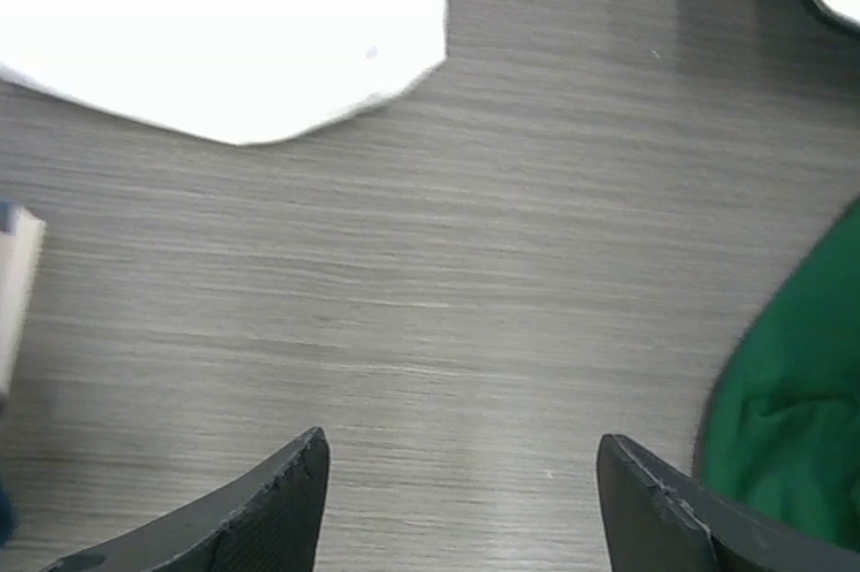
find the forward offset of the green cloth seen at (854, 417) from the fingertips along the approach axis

0.121 m

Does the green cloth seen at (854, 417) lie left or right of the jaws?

Right

